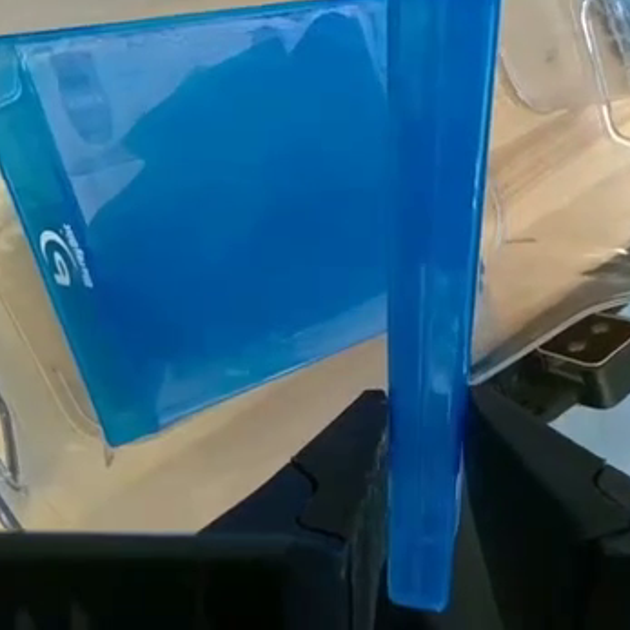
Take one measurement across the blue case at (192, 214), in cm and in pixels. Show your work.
Physical size ≈ 14.2 cm
Edges: (170, 18), (214, 401)
Size in pixels = √((214 - 170)² + (401 - 18)²) = 386 px
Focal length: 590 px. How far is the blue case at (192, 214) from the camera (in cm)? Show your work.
Depth = focal length × physical size / size in pixels = 590 × 14.2 / 386 = 21.7 cm
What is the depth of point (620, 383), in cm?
28.7
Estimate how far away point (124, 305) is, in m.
0.212
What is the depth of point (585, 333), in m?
0.310
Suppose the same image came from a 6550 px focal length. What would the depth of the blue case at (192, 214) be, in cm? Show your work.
Depth = focal length × physical size / size in pixels = 6550 × 14.2 / 386 = 241.0 cm
